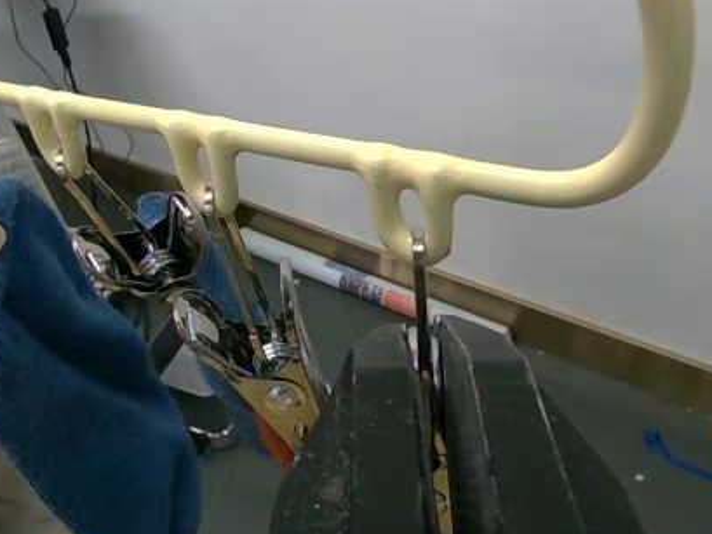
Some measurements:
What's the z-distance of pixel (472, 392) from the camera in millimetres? Approx. 76 mm
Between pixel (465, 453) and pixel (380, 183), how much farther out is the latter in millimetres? Approx. 45 mm
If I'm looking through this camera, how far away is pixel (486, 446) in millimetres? Approx. 68 mm
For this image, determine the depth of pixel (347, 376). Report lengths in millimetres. Approx. 83 mm
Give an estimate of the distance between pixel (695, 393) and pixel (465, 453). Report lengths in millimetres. Approx. 1174 mm
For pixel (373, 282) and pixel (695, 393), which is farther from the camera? Pixel (373, 282)
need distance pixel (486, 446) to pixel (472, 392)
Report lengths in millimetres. Approx. 9 mm
